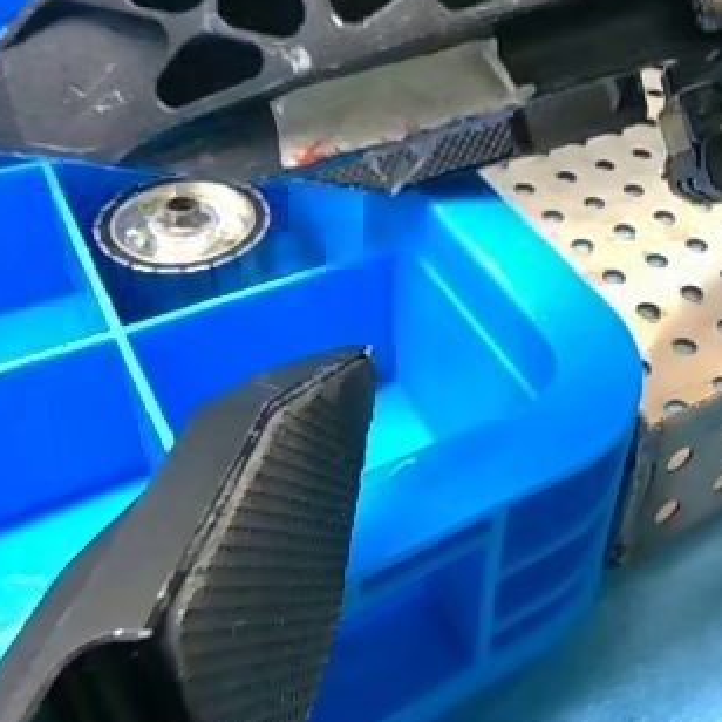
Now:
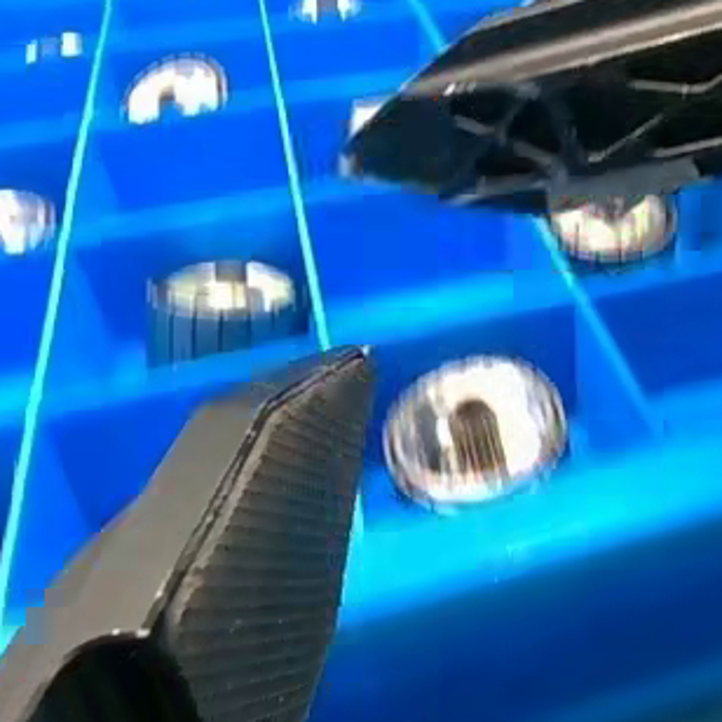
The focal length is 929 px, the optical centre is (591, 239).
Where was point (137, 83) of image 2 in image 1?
out of view
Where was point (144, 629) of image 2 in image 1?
on the gripper
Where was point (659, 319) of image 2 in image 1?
[244, 352]
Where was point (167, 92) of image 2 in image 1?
out of view
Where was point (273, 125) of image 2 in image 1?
out of view
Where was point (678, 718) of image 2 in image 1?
out of view
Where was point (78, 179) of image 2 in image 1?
out of view
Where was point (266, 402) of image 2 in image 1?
on the gripper
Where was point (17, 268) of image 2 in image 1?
out of view
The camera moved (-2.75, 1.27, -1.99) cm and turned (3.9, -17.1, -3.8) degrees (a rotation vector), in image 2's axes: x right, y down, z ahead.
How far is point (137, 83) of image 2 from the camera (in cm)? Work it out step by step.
Match in image 1: out of view, so can't triangulate
Depth: about 27.4 cm
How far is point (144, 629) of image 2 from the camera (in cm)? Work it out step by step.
Match in image 1: it moves with the camera, so can't triangulate
Depth: about 5.9 cm
